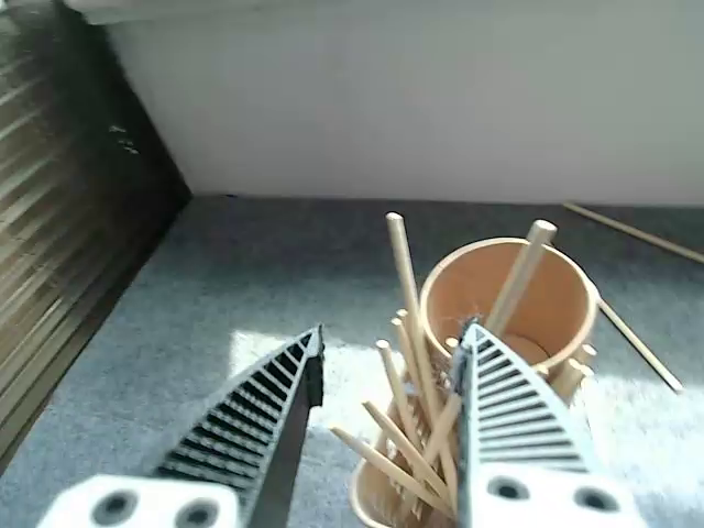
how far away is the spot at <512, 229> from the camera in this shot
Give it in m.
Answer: Looks like 0.489 m.
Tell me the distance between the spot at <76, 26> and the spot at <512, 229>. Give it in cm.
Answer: Somewhere around 46.7 cm.
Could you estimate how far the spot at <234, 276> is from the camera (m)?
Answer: Around 0.537 m.
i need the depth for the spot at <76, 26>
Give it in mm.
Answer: Its depth is about 482 mm.
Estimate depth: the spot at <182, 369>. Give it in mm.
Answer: That's 471 mm.
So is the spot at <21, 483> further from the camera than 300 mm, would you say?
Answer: yes
